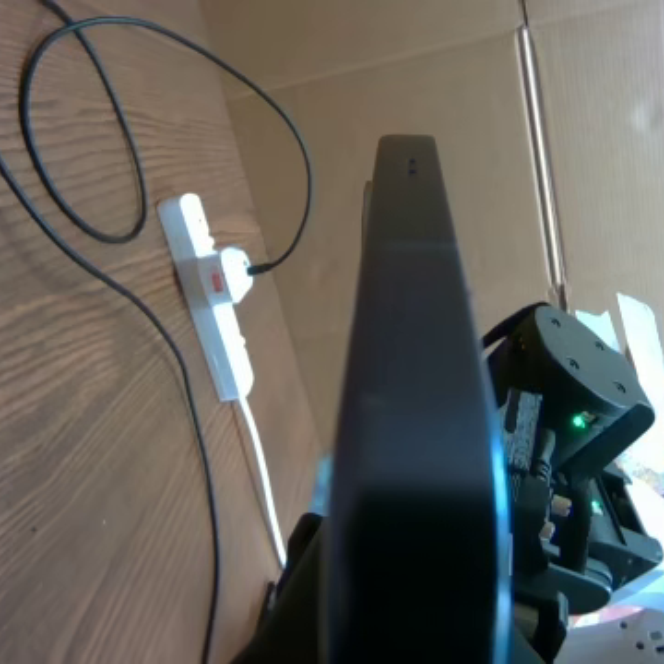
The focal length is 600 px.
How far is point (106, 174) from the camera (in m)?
0.468
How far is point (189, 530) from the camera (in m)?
0.481
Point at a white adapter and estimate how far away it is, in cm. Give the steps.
Pixel: (213, 270)
Edges: (189, 194), (252, 385)
Size in pixels = √((252 − 189)² + (385 − 194)²) = 201 px
True size ≈ 20.4 cm
Depth = focal length × true size ÷ size in pixels = 600 × 20.4 ÷ 201 = 60.9 cm
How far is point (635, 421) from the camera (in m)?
0.258
